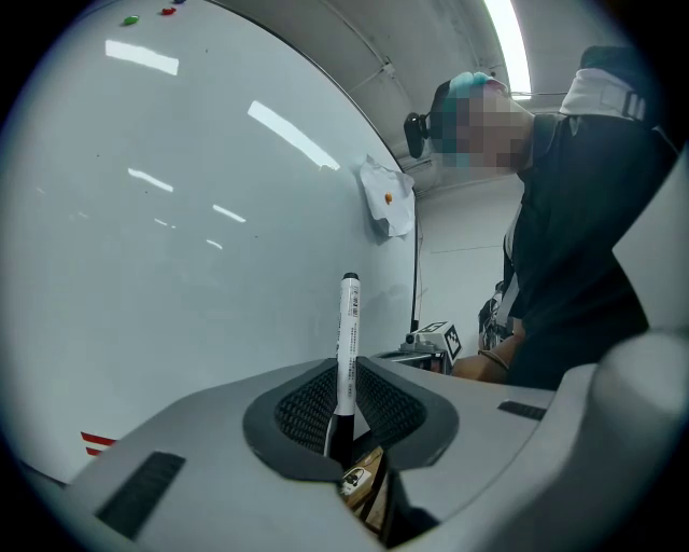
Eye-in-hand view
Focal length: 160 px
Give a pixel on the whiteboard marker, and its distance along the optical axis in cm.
(347,343), 11.3 cm
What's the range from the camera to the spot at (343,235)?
28.9 cm
